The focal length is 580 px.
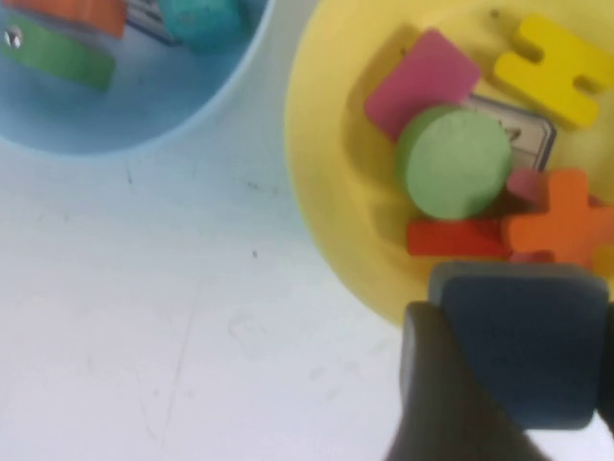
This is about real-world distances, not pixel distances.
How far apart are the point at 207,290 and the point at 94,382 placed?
2.30 inches

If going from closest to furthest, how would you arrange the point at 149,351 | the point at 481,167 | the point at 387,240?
1. the point at 481,167
2. the point at 387,240
3. the point at 149,351

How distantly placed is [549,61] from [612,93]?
25mm

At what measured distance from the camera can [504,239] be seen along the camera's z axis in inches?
6.95

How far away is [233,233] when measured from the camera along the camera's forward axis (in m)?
0.212

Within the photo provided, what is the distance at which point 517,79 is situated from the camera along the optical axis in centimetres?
17.9

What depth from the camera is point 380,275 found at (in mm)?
178

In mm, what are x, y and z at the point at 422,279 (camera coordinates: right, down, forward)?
(40, 14, 190)

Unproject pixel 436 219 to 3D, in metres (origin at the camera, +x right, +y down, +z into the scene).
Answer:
(0.044, -0.006, 0.188)

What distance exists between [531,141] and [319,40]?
7.9cm

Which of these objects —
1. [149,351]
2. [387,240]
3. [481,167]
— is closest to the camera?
[481,167]

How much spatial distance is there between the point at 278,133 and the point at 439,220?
0.065 meters

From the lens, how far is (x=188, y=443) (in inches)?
8.63

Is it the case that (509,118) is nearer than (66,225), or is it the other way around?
(509,118)

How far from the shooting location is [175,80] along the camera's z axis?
0.686 feet

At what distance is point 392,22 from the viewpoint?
188mm

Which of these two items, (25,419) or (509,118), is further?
(25,419)

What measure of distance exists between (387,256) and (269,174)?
0.169ft

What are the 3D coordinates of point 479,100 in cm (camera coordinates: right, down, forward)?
(5.9, -4.5, 19.2)

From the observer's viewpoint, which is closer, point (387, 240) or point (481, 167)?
point (481, 167)

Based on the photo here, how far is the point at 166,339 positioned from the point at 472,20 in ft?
0.508

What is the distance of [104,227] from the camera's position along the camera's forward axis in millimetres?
221

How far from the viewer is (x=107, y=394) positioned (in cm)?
22.4
